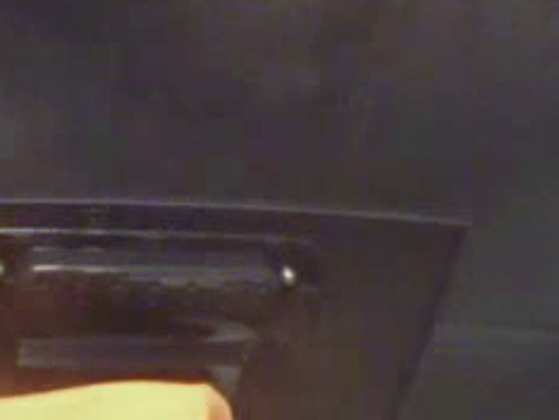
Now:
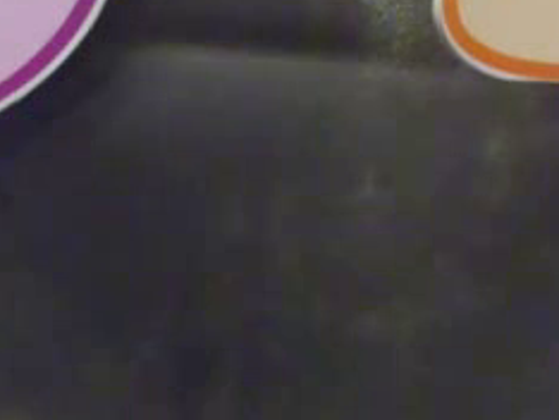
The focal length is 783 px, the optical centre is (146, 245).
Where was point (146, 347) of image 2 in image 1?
[113, 74]
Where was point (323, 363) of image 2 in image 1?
[208, 91]
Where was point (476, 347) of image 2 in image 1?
[296, 92]
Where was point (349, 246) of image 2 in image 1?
[228, 30]
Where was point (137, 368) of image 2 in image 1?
[107, 86]
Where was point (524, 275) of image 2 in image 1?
[327, 56]
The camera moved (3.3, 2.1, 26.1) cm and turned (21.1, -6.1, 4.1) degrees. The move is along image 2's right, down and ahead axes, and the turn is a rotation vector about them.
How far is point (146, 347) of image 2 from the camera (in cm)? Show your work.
Same point in image 1: (113, 74)
Lens distortion: too large to triangulate
Depth by eye ≈ 30.3 cm
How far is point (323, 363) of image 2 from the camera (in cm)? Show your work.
Same point in image 1: (208, 91)
Lens distortion: too large to triangulate
Depth by eye ≈ 30.3 cm
